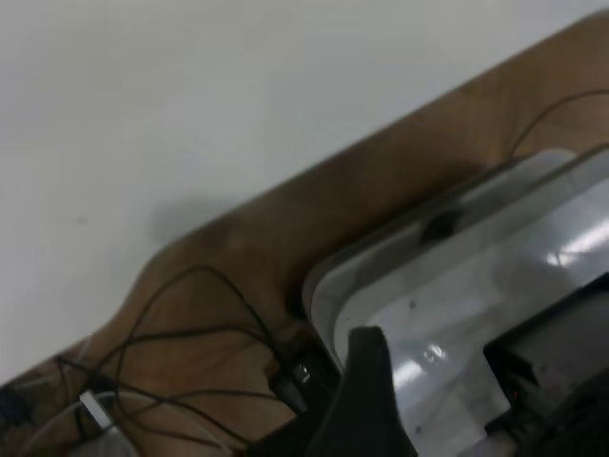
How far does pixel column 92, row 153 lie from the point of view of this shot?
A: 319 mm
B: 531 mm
A

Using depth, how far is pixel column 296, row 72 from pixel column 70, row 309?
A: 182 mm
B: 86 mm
A

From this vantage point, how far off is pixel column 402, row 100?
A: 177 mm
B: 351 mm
B

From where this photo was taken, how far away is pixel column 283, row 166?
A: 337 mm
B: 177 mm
A

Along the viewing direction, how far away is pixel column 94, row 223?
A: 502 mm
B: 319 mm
B

